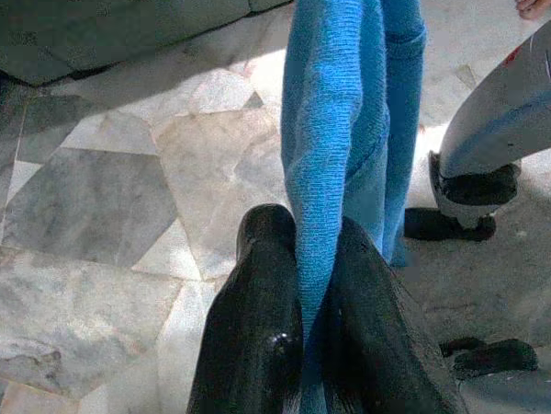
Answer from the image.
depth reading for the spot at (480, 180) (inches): 17.0
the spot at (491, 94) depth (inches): 12.8
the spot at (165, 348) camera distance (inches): 31.6
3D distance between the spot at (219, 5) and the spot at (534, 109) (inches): 33.9
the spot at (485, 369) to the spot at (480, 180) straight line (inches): 8.1
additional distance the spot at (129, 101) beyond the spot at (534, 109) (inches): 29.3
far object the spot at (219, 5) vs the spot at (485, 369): spot at (219, 5)
